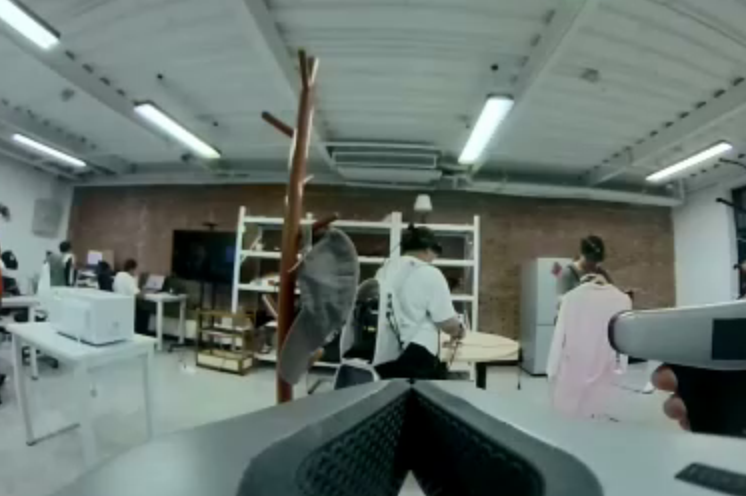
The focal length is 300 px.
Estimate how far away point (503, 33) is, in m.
1.76
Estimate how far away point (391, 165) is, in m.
3.52
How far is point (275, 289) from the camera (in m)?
3.40
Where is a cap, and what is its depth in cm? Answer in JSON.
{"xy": [325, 297], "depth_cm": 47.4}
